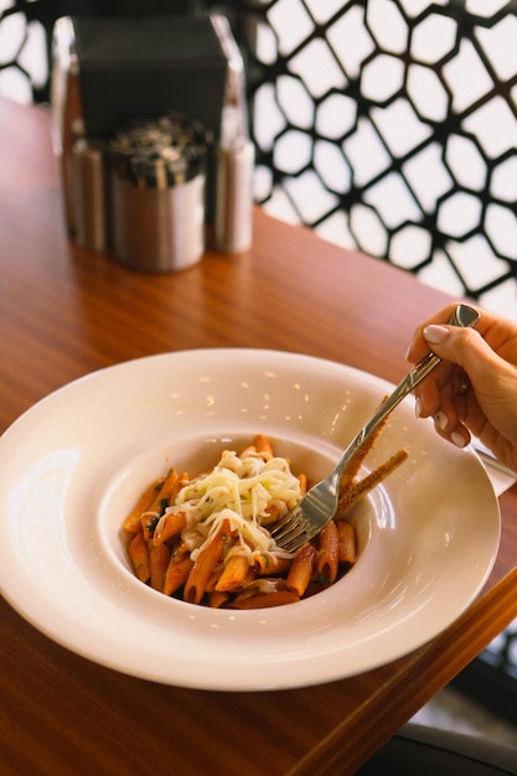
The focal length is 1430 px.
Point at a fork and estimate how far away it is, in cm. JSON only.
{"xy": [329, 486], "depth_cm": 76.2}
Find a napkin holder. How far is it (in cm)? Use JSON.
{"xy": [151, 91], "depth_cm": 102.6}
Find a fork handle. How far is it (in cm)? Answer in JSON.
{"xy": [404, 387], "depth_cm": 76.5}
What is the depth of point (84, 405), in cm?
80.9
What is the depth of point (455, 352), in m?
0.758
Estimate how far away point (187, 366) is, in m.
0.846
